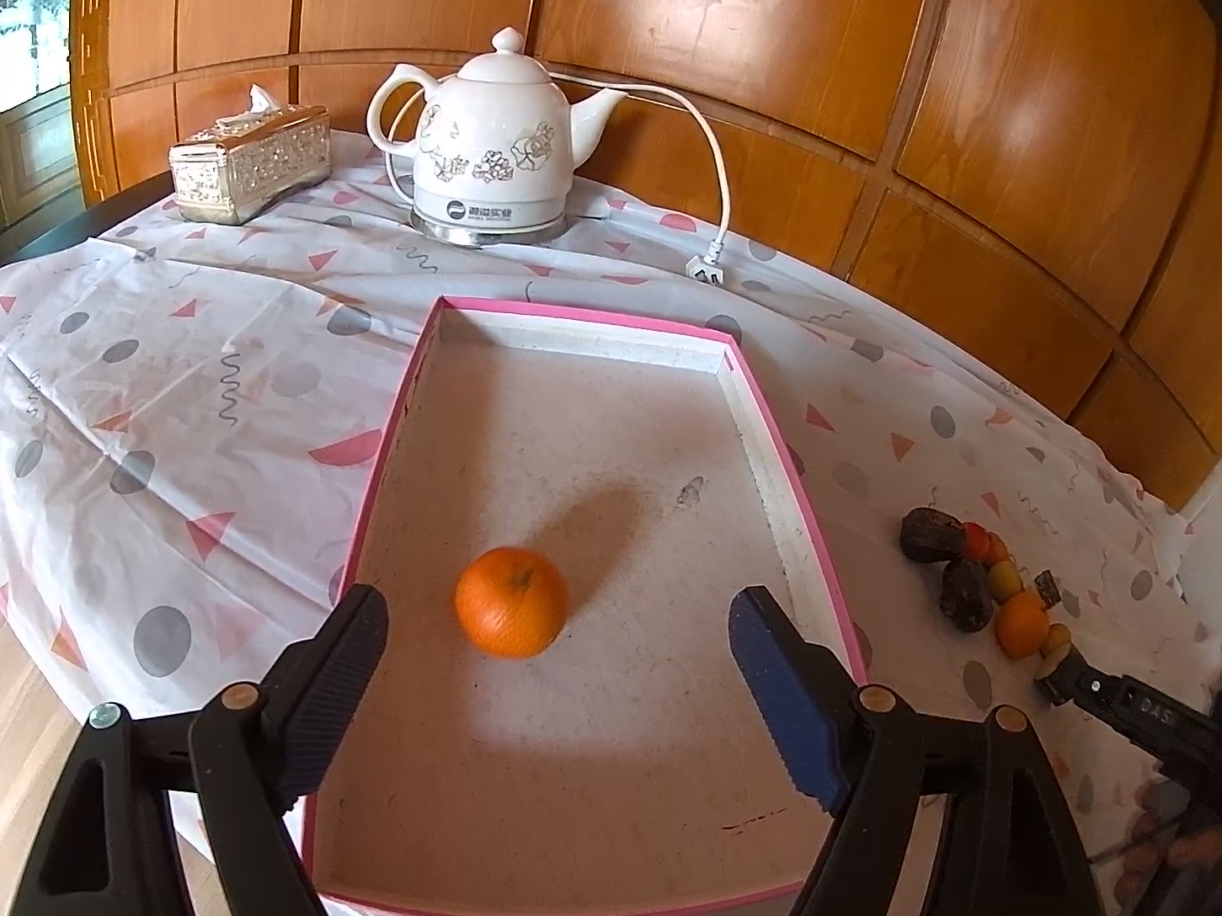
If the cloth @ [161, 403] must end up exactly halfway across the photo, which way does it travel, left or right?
right
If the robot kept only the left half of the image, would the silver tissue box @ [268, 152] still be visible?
yes
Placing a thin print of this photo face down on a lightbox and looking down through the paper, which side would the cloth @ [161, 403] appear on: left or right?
right
